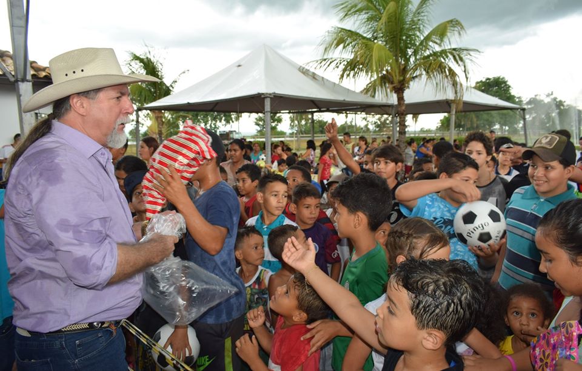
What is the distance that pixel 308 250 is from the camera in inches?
74.2

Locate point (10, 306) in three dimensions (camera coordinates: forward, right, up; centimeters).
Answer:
(272, -191, -83)

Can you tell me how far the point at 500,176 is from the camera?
4.81m

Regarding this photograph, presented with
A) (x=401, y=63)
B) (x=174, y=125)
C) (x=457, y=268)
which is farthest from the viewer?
(x=174, y=125)

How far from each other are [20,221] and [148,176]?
0.69 m

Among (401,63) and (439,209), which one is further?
(401,63)

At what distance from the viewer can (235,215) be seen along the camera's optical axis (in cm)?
245

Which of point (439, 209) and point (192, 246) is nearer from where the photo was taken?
point (192, 246)

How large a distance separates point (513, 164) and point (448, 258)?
3911 millimetres

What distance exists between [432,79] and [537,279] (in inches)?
400

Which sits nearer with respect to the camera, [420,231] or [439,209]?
[420,231]

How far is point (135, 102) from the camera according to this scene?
17.6m

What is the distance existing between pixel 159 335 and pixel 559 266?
7.65 ft

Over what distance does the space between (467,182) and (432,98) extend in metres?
11.9

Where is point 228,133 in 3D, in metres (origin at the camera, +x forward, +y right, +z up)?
(18.41, -2.88, 2.37)

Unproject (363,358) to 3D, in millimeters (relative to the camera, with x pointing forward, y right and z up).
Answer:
(2004, 363, -865)

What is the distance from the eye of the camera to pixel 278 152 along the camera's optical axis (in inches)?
508

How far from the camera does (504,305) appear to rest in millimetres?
2463

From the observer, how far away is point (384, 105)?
1130 cm

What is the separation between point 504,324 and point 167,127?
20731 mm

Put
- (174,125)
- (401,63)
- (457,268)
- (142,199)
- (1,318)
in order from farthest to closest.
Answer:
(174,125), (401,63), (142,199), (1,318), (457,268)

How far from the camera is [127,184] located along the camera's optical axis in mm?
3750

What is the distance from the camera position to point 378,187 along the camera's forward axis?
2.66 metres
